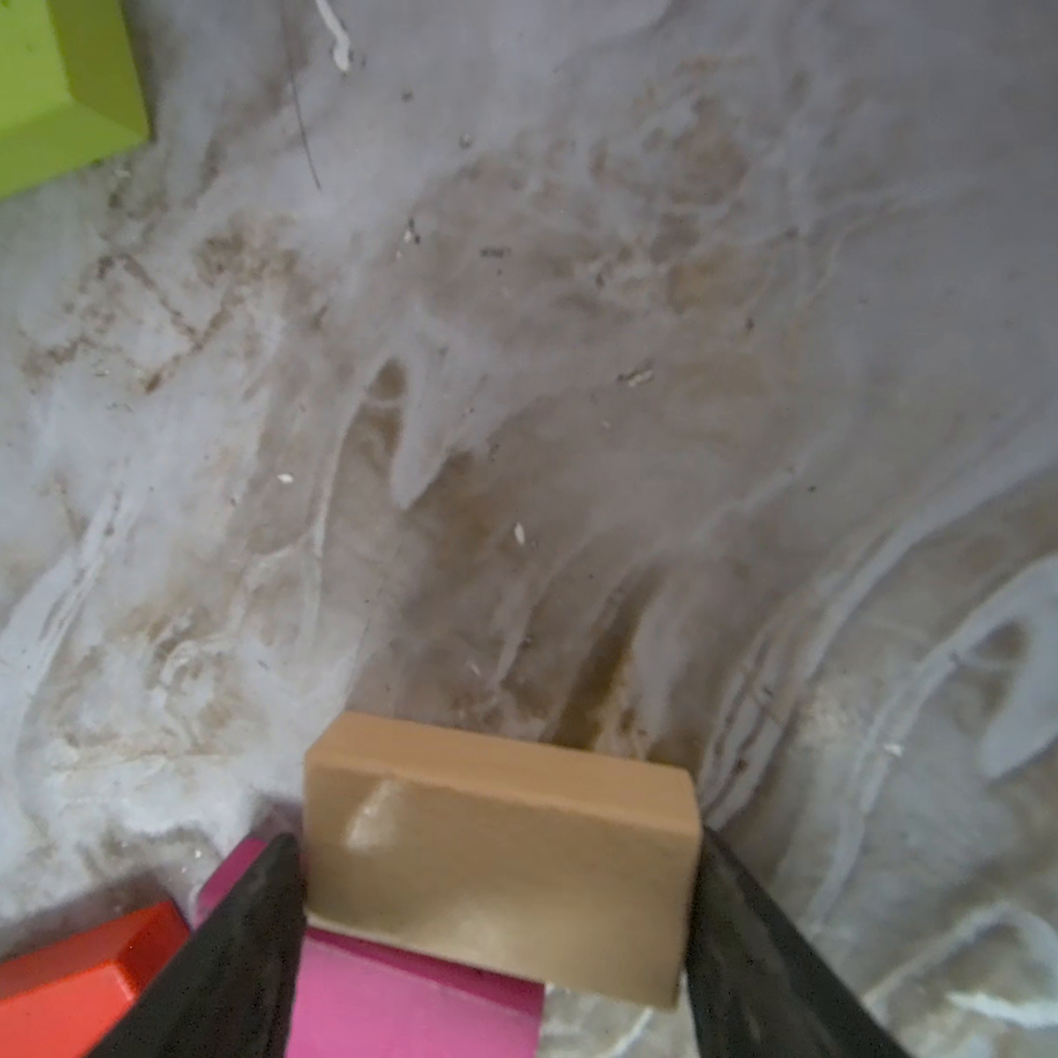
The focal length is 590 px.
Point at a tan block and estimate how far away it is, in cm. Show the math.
Position in the image: (497, 853)
Opposite edges: (304, 824), (691, 891)
Span in pixels = sqrt((691 - 304)**2 + (891 - 824)**2) = 393 px
True span ~ 5.7 cm
Depth = focal length * true span / span in pixels = 590 * 5.7 / 393 = 8.6 cm
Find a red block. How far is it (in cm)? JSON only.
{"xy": [44, 1004], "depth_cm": 11.3}
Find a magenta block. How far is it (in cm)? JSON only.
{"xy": [379, 1001], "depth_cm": 9.5}
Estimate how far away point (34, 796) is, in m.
0.124
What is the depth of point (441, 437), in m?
0.092
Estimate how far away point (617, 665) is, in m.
0.093
